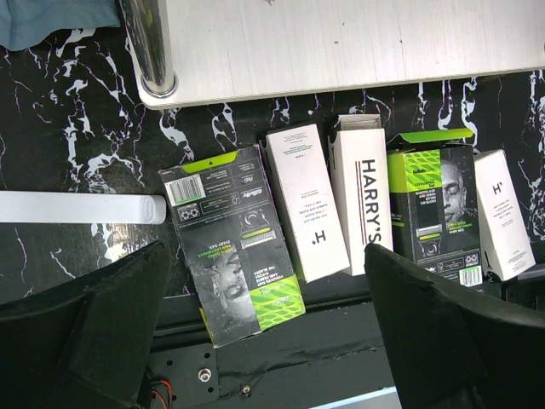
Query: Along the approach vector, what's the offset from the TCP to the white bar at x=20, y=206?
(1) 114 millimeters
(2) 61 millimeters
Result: 1
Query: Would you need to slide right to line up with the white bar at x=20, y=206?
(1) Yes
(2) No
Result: 2
